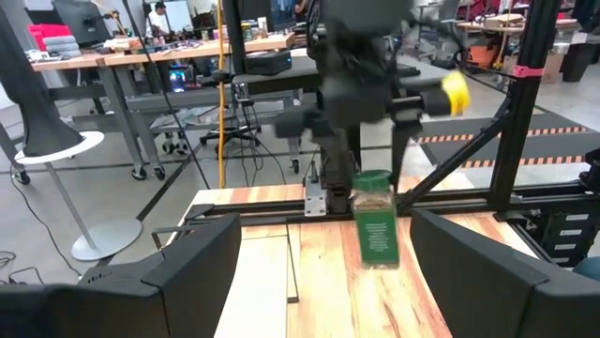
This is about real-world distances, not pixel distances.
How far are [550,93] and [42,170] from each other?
227.49 inches

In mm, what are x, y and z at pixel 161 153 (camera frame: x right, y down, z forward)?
(-1427, -191, 3072)

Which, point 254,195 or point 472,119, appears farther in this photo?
point 472,119

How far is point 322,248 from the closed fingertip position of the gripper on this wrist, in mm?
561

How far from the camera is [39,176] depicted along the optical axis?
2873 mm

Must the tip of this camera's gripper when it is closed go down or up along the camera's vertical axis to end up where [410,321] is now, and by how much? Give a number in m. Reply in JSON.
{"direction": "down", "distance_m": 0.218}

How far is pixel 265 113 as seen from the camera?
2.373 meters

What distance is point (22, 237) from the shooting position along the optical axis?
80.14 inches

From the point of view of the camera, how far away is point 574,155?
7.575 ft

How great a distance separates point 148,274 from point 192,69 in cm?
308.4

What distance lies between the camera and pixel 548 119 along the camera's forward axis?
2.961 m

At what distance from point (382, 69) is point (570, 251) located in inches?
31.23

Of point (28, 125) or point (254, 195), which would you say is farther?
point (28, 125)

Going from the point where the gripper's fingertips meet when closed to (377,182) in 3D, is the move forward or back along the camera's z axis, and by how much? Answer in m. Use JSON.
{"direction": "forward", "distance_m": 0.211}

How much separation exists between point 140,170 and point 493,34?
4.884 meters

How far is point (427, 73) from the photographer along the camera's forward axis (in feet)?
3.708

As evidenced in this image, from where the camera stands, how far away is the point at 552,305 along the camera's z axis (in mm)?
54

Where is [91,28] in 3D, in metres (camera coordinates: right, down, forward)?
(-2.385, -1.622, 3.398)

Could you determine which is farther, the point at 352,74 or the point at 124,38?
the point at 124,38

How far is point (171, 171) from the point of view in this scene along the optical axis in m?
2.717

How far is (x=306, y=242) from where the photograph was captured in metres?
0.671

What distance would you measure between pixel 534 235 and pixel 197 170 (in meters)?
2.491

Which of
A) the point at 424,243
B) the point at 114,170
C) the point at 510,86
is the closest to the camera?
the point at 424,243

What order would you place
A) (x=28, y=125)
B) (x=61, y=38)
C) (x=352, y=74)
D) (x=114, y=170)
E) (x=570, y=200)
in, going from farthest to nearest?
1. (x=114, y=170)
2. (x=61, y=38)
3. (x=28, y=125)
4. (x=570, y=200)
5. (x=352, y=74)

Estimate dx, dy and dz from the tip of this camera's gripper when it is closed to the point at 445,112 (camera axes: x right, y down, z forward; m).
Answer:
(0.125, -0.076, 0.176)

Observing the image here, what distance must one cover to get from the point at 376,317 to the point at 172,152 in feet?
9.824

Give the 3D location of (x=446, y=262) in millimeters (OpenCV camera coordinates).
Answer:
(40, 25, 84)
